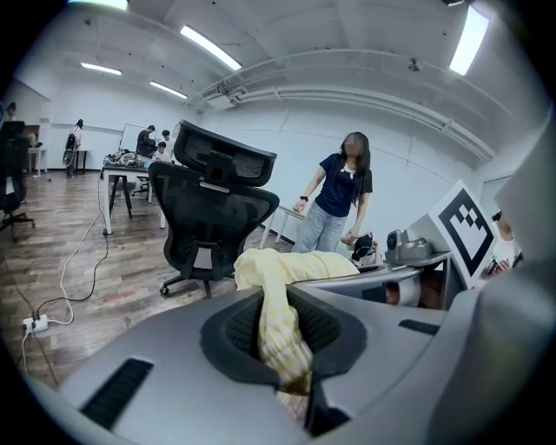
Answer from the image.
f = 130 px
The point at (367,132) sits 1.66 m from the camera.
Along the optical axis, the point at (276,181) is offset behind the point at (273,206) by 1.99 m.
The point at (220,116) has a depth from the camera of 3.36 m.
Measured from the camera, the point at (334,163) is 1.01 m away.
